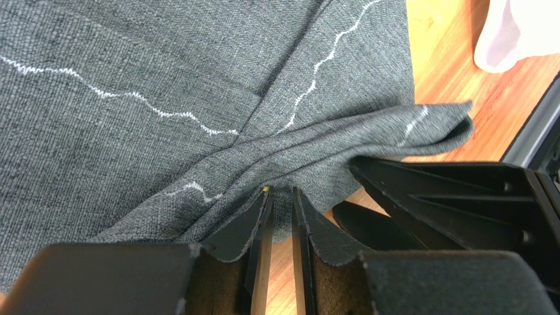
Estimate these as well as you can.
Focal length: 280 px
| true distance the spot at 304,233 to the spot at 432,108 | 5 in |
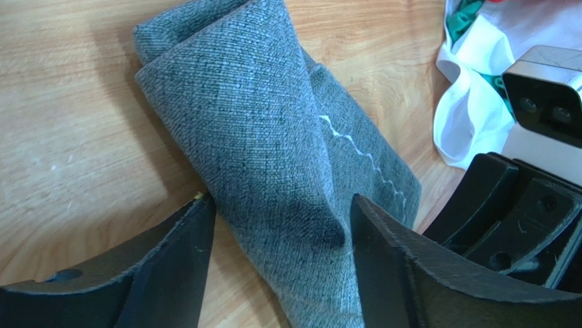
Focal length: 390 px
| true distance the spot at 353,53 to the spot at 212,64 | 6 in |
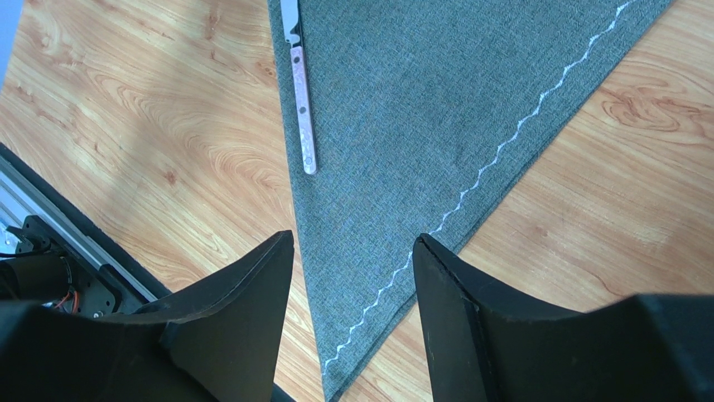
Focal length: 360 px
| true distance the spot at 52,145 to the spot at 133,63 | 7 in |
